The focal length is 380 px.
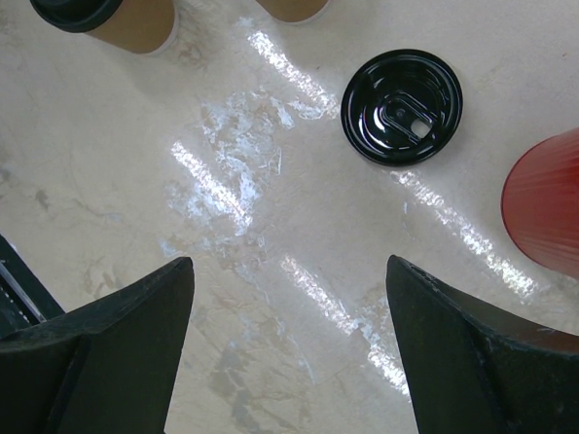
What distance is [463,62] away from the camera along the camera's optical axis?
0.298 m

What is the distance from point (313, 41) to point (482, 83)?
142 mm

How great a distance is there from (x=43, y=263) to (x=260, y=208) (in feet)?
0.850

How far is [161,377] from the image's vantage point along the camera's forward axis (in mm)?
110

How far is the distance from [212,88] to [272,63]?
6.1 centimetres

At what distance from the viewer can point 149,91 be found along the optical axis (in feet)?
1.226

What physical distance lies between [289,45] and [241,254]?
0.626ft

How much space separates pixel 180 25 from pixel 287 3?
0.429 ft

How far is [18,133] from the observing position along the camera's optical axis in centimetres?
41.9

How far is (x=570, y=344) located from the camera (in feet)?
0.203

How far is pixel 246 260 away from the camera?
0.352m

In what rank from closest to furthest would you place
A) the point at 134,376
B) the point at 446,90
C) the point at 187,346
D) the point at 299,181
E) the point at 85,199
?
the point at 134,376 → the point at 446,90 → the point at 299,181 → the point at 187,346 → the point at 85,199

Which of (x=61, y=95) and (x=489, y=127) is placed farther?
(x=61, y=95)

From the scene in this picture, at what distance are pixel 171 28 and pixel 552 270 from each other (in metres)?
0.379

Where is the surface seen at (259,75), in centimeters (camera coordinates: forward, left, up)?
(34.3, 2.7, 12.7)

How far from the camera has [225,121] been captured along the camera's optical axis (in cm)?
35.3

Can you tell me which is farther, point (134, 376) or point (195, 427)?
point (195, 427)

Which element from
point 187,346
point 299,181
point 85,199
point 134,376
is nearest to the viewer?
point 134,376

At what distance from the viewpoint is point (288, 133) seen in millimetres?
338

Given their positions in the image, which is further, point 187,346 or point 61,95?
point 61,95

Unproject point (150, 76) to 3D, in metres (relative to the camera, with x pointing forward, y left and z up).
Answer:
(0.373, 0.136, 0.137)

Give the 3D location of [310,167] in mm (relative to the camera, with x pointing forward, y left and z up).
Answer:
(333, -19, 43)

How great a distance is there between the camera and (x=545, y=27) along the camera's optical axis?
0.282 meters
